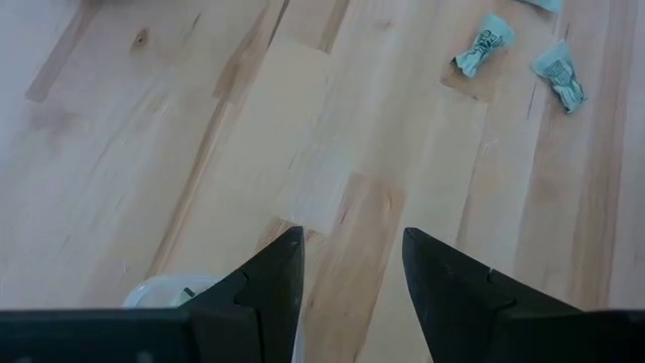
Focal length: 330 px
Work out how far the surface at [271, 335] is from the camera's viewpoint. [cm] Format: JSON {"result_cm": 6.6}
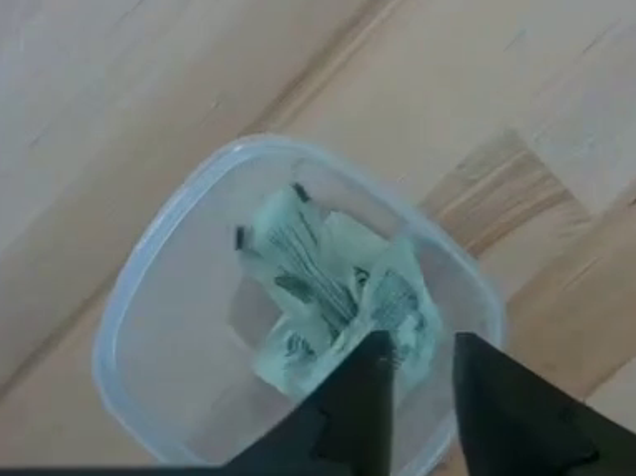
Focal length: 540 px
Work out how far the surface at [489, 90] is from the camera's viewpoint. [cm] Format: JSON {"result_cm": 16.7}
